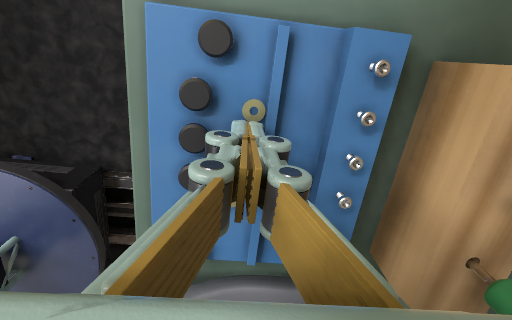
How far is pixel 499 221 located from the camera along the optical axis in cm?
19.0

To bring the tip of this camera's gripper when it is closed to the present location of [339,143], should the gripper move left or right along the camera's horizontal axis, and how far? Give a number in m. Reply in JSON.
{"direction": "right", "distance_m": 0.072}

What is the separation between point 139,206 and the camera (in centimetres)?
25.1

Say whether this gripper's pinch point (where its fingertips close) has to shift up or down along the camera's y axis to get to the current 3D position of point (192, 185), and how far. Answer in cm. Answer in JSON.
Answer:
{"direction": "down", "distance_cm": 1.9}

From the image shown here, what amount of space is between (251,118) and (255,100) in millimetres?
14

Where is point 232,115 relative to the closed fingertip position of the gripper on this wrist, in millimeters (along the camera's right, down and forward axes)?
(-11, -27, 11)

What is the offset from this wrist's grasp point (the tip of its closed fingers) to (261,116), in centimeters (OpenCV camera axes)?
(1.2, -2.6, 1.1)

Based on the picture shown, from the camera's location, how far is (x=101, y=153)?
0.874 meters

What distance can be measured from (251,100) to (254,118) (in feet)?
0.047

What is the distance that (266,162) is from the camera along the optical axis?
5.60 inches

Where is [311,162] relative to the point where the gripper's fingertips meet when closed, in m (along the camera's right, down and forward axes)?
(0.055, 0.010, 0.030)

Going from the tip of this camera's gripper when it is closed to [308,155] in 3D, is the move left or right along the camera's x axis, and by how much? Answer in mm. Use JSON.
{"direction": "right", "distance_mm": 52}

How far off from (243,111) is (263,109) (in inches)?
0.61

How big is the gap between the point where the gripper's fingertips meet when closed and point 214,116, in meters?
0.038

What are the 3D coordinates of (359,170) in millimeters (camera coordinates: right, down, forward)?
(83, 8, 216)

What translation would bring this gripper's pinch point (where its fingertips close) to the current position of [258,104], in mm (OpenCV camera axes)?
(9, -35, 7)

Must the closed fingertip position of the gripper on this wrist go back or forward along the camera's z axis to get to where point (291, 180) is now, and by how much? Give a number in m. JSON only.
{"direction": "back", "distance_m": 0.082}

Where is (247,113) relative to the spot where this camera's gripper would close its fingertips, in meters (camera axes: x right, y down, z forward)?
(0.001, -0.028, 0.010)

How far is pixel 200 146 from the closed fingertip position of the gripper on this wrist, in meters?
0.037

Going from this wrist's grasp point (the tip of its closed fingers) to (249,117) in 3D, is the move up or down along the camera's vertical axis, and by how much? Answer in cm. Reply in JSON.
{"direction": "up", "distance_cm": 2.5}
